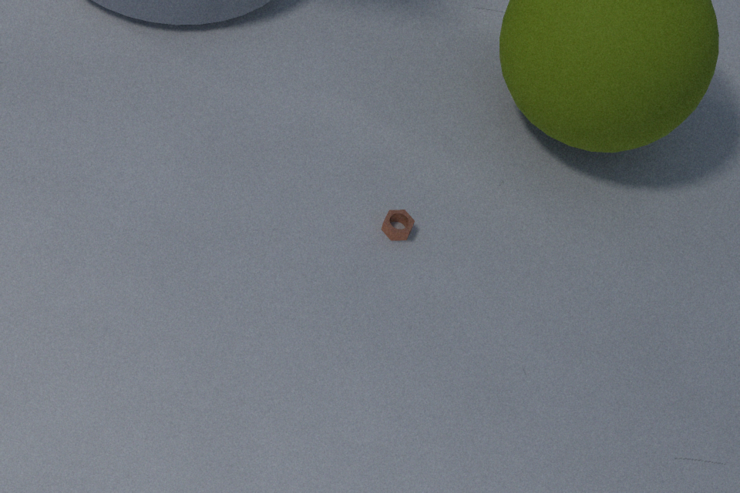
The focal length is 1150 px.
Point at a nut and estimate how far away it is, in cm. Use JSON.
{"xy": [398, 218], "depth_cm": 40.1}
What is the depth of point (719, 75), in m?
0.471
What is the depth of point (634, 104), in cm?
38.9
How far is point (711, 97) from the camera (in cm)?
46.3
